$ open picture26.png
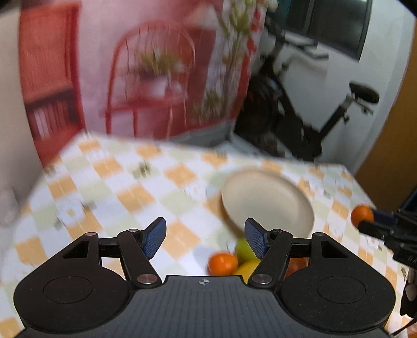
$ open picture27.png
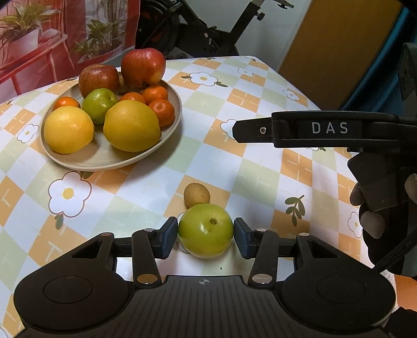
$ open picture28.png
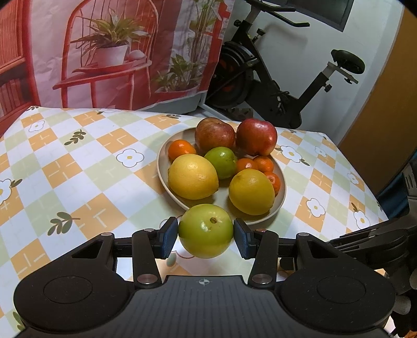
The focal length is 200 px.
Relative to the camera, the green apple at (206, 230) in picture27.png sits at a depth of 13.9 cm.
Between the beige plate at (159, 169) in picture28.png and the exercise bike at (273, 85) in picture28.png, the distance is 90.7 cm.
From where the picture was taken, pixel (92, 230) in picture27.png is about 16.2 cm away.
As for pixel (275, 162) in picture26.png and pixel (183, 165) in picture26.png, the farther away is pixel (275, 162) in picture26.png.
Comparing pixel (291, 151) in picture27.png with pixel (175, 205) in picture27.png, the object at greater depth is pixel (291, 151) in picture27.png.
